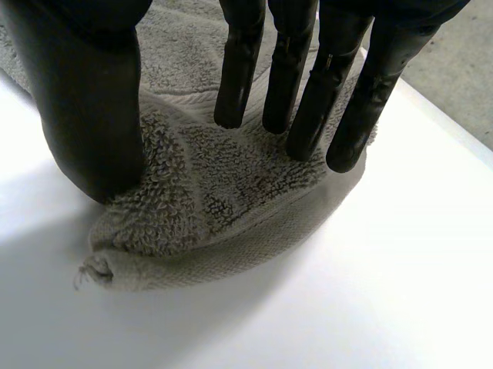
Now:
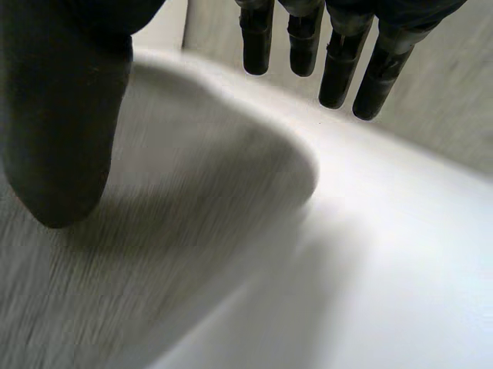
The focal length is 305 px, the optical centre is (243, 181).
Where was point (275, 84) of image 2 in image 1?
out of view
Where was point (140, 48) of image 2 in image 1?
out of view
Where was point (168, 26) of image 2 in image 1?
out of view
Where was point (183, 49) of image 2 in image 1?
out of view
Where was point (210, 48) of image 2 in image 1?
out of view
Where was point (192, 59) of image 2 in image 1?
out of view
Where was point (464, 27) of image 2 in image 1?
out of view
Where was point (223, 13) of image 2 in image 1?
out of view
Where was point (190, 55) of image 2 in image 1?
out of view
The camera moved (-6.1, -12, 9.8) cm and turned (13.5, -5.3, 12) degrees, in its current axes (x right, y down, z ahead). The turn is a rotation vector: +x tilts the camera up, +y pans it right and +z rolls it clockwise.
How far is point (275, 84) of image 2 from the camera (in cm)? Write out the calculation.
In image 1: out of view, so can't triangulate
Depth by eye ≈ 72.5 cm
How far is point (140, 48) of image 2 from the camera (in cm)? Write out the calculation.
In image 1: out of view, so can't triangulate
Depth by eye ≈ 77.4 cm
